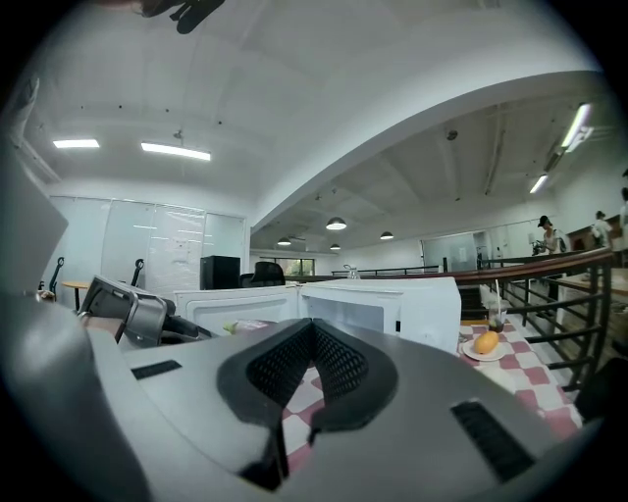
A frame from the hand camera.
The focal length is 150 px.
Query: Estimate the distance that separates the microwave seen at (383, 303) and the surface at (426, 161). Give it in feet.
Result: about 12.9 ft
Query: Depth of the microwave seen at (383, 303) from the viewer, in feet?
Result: about 0.9 ft
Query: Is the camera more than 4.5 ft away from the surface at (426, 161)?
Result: yes
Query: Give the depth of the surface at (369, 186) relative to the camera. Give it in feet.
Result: about 12.5 ft
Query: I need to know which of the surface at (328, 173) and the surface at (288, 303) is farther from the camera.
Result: the surface at (328, 173)
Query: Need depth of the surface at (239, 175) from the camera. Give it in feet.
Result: about 10.9 ft
